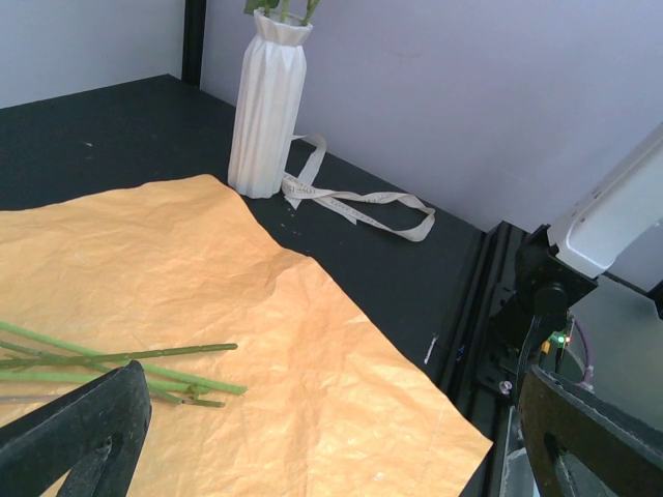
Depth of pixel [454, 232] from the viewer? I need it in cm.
69.1cm
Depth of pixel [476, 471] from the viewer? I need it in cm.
38.2cm
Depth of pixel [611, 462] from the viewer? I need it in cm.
6.4cm
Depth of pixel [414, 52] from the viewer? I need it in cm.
68.8cm
